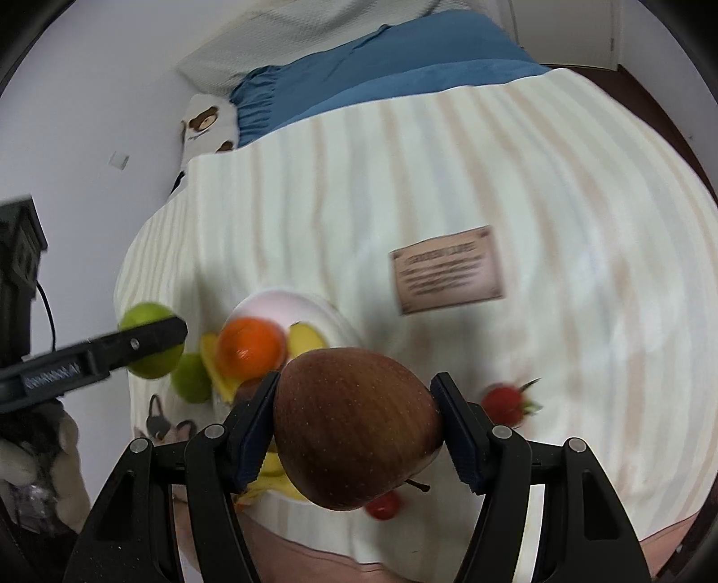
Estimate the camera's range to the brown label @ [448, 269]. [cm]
roughly 16.3 centimeters

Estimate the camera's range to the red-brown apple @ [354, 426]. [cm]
roughly 7.4 centimeters

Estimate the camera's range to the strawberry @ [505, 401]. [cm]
roughly 13.1 centimeters

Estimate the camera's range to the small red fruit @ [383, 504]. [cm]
roughly 15.1 centimeters

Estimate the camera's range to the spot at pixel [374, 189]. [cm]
roughly 20.6 centimeters

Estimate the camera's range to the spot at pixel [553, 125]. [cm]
roughly 14.4 centimeters

